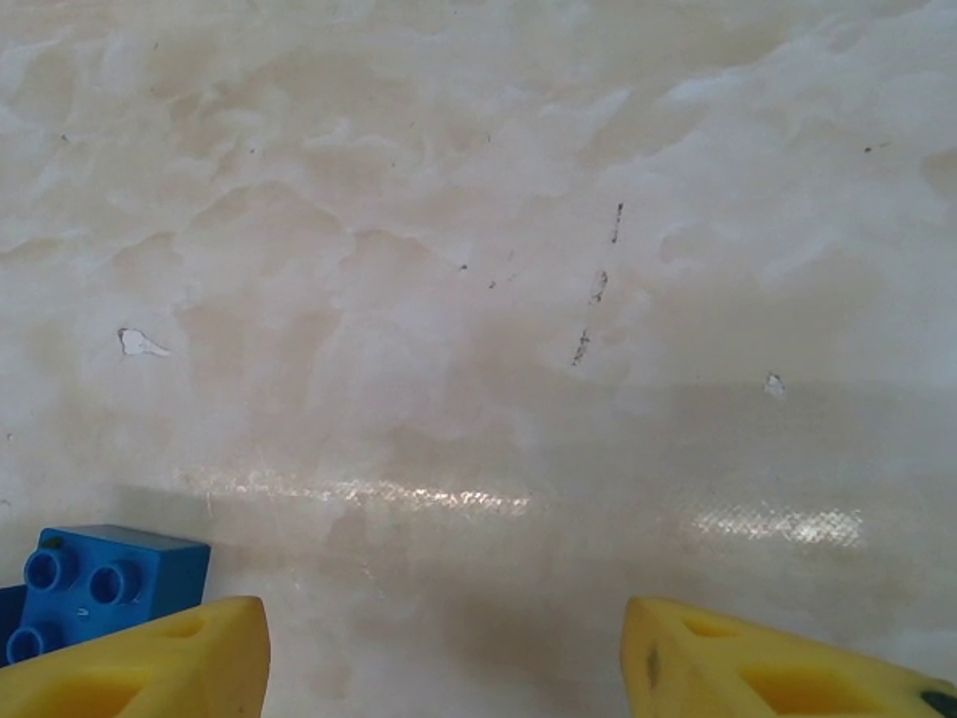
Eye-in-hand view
(1) How far away from the fingertips is the blue studded plastic brick near (99, 580)? Answer in a sentence.
Solution: The separation between the fingertips and the blue studded plastic brick near (99, 580) measures 0.082 m.
